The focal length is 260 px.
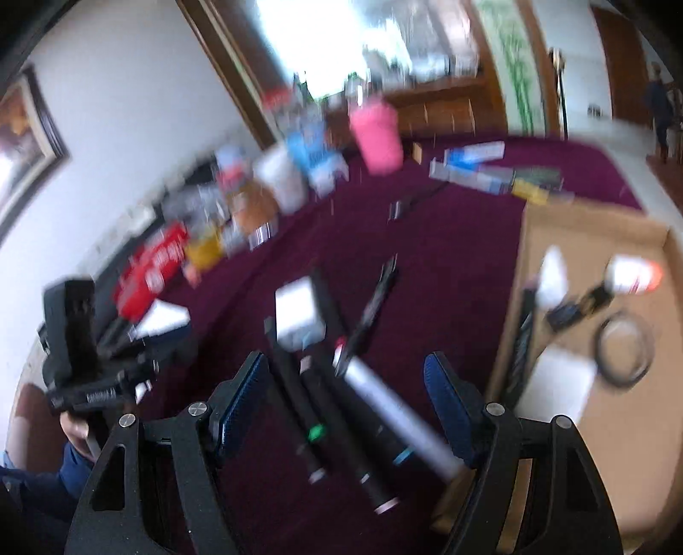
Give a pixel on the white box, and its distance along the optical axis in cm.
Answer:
[299, 312], 25.6 cm

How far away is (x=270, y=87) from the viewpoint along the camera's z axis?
1.212 m

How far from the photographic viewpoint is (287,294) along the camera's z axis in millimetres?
283

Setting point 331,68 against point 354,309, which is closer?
point 354,309

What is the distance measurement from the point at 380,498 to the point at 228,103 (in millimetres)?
2026

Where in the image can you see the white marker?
(397, 410)

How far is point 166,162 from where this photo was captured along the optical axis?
4.071ft

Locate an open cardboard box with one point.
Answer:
(576, 226)

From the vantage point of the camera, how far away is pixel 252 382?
0.295 ft

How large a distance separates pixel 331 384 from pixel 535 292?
187 mm

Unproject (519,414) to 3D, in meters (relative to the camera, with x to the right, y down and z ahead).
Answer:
(0.106, 0.076, 0.118)

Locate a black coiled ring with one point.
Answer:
(626, 350)

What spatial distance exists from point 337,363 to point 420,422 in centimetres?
8.4

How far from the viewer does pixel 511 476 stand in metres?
0.041

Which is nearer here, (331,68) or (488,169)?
(488,169)

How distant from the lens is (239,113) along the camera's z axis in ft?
4.528

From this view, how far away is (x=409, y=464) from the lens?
0.147 metres

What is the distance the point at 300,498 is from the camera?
153 mm

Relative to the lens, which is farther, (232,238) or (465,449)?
(232,238)

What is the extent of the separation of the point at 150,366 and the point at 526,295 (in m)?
0.301

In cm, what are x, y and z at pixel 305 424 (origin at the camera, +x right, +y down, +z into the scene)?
(-3.0, 10.8, 18.7)
